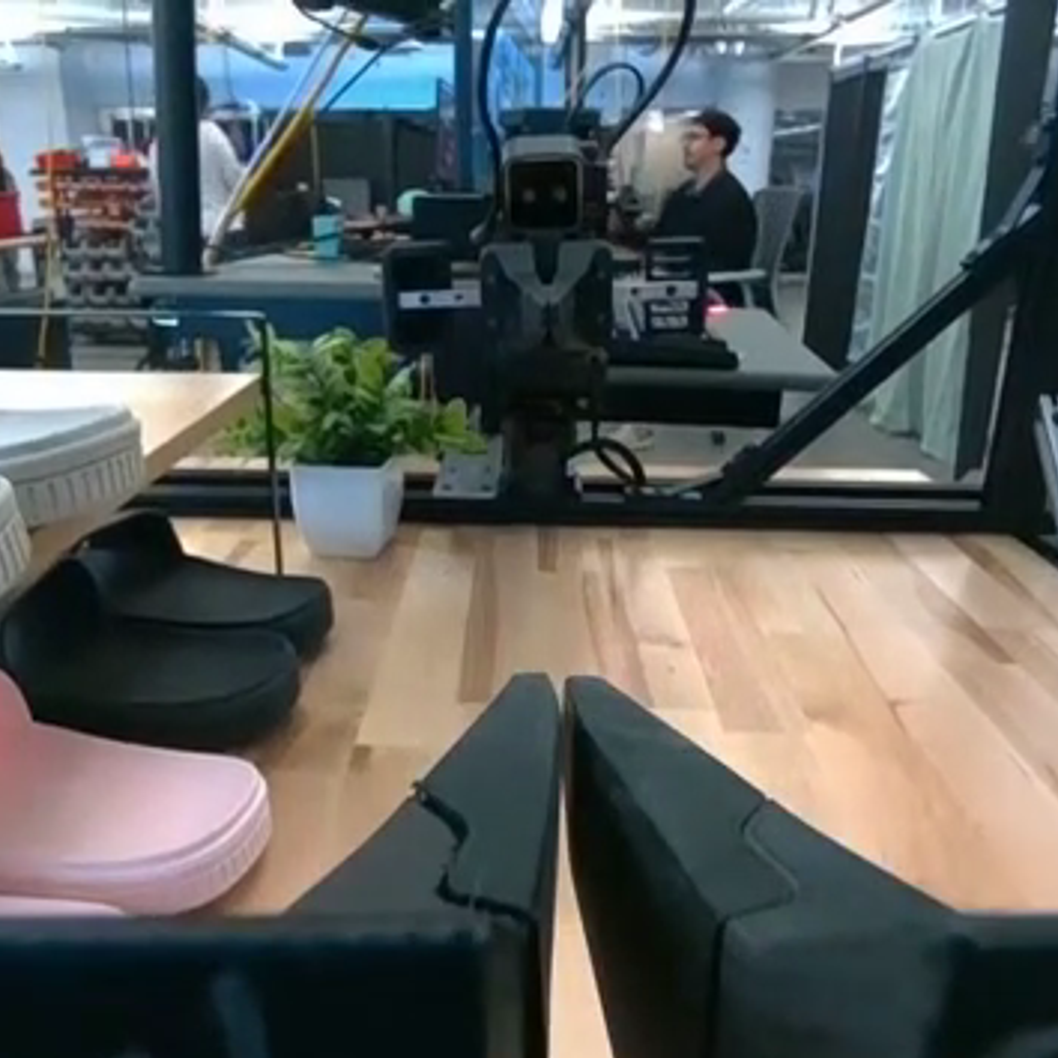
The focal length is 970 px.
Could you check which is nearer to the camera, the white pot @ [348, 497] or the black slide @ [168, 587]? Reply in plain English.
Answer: Weighing the white pot @ [348, 497] against the black slide @ [168, 587] for camera distance, the nearer is the black slide.
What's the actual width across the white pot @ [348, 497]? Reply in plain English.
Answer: The real-world width of the white pot @ [348, 497] is close to 0.075 metres.
